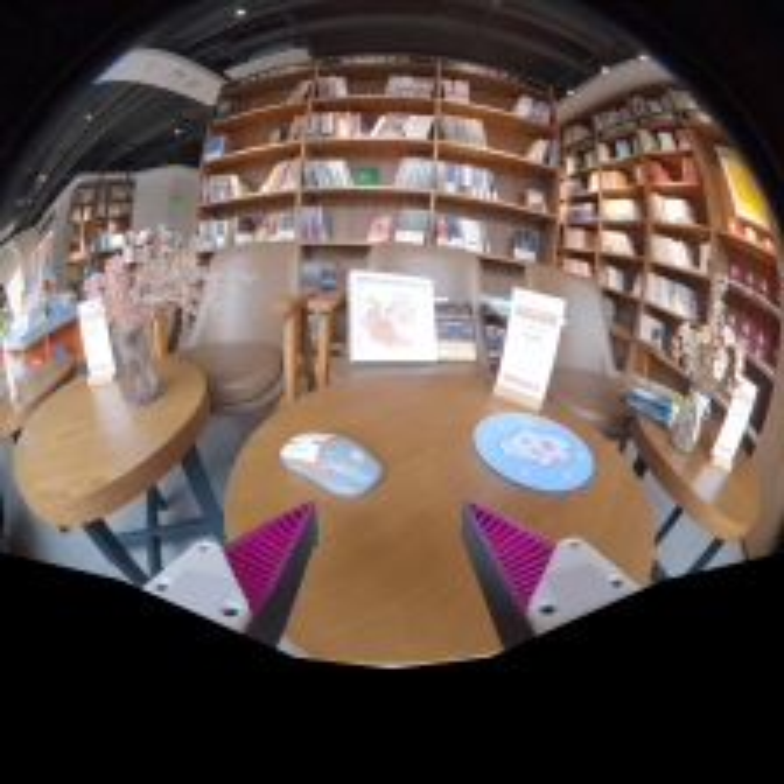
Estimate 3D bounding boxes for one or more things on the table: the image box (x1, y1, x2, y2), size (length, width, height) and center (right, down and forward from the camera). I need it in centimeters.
computer mouse: [280, 434, 382, 497]; [12.3, 4.9, 3.5]; [-7.5, 8.5, 35.3] cm

